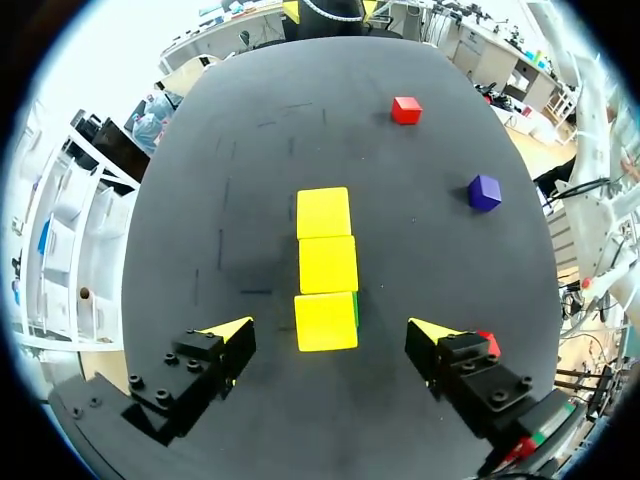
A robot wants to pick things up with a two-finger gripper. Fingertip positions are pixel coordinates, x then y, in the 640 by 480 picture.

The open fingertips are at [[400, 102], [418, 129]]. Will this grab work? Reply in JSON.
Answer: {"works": true}

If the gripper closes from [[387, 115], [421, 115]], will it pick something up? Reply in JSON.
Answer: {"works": true}

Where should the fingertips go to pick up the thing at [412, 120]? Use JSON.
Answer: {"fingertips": [[387, 115], [421, 115]]}

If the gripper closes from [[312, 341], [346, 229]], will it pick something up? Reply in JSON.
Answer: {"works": false, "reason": "finger_hits_object"}

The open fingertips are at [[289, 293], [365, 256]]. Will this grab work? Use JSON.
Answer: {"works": true}

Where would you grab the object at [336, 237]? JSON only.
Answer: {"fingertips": [[292, 272], [370, 271]]}

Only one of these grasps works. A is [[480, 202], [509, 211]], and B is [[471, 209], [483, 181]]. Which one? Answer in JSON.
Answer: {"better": "B", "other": "finger_hits_object"}

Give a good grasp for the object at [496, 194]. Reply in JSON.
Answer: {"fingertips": [[474, 174], [484, 220]]}

